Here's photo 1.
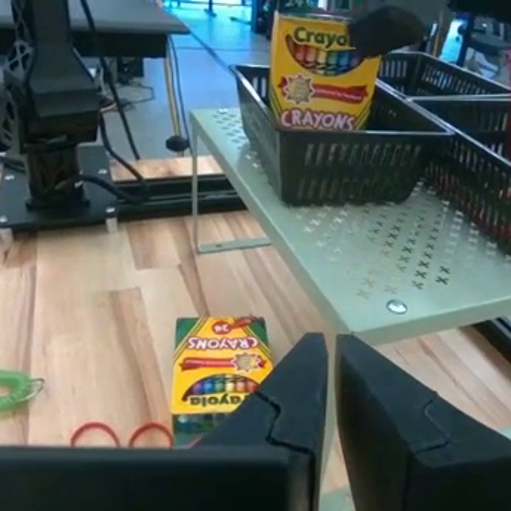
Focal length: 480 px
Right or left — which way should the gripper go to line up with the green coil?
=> Left
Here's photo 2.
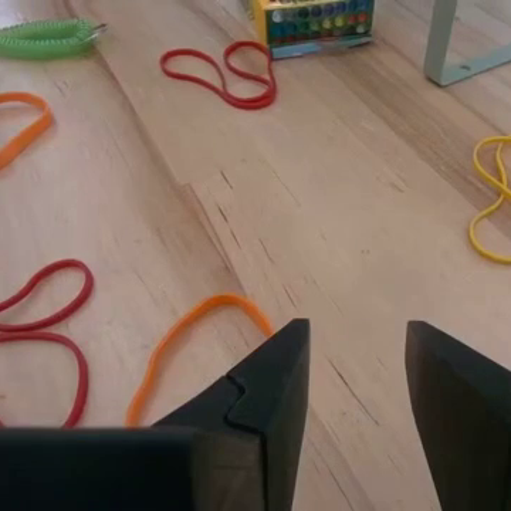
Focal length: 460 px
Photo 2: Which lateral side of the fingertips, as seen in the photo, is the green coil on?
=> Left
